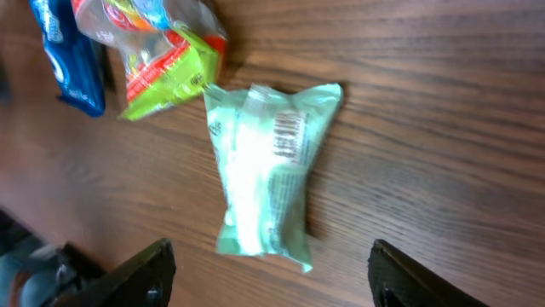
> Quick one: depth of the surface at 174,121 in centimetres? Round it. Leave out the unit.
24
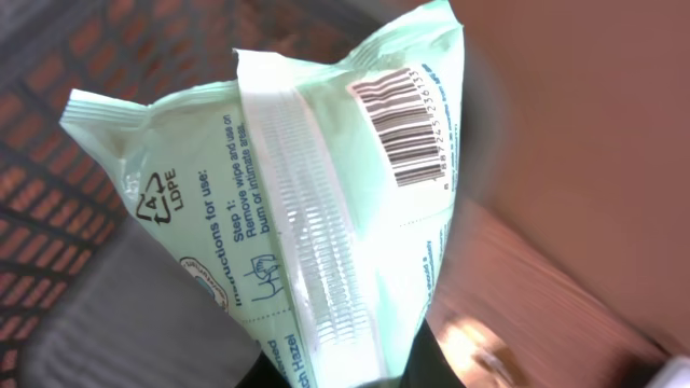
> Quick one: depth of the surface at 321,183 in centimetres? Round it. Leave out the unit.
7
